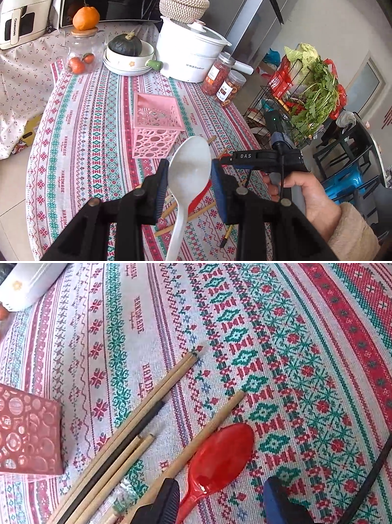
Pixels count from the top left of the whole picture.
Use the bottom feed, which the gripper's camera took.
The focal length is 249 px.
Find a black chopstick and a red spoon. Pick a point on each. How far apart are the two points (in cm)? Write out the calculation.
Black chopstick: pixel (362, 493), depth: about 10.5 cm
Red spoon: pixel (217, 456), depth: about 12.9 cm
Offset in the image plane: about 7.3 cm
Depth offset = 12.9 - 10.5 = 2.4 cm
Straight-line distance = sqrt(offset in the image plane^2 + depth offset^2) = sqrt(7.3^2 + 2.4^2) = 7.7 cm
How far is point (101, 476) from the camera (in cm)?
15.7
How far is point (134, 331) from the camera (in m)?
0.177
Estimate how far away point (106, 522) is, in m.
0.148
